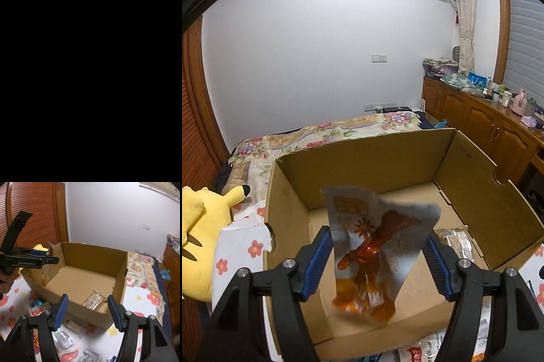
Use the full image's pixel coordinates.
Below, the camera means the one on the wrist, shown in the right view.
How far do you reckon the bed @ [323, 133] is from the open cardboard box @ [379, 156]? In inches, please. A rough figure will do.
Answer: around 36 in
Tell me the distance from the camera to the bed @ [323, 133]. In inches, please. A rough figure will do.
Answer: around 43 in
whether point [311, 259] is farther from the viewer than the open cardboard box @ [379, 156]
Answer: no
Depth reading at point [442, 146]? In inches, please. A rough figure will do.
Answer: around 11 in
